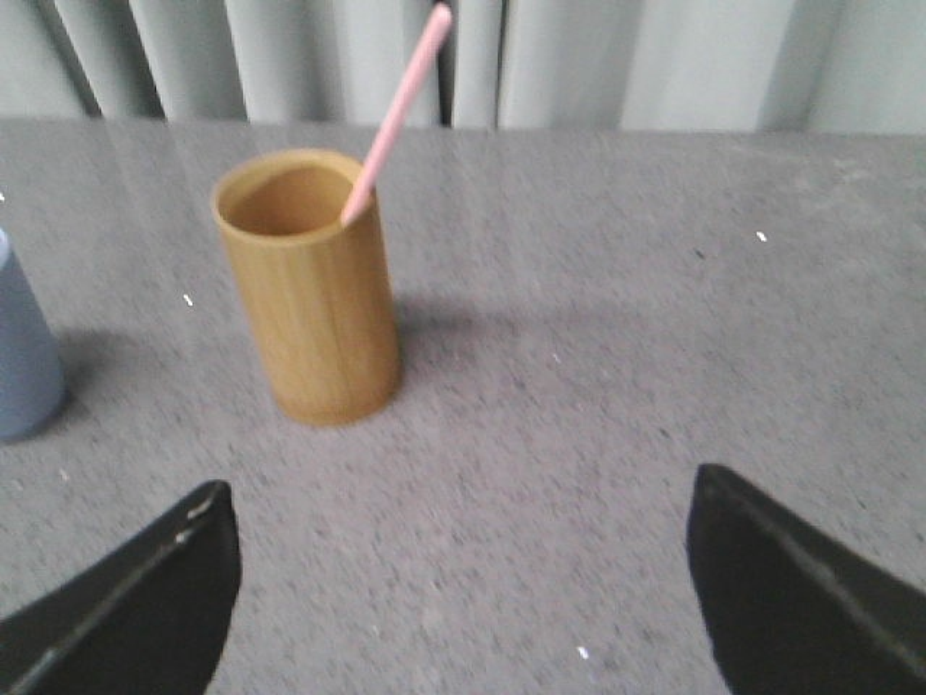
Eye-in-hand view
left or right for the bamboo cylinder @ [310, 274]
Left

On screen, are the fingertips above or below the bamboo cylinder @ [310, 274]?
Below

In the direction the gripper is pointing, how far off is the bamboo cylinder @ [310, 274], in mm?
Approx. 215 millimetres

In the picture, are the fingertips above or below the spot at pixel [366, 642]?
Above

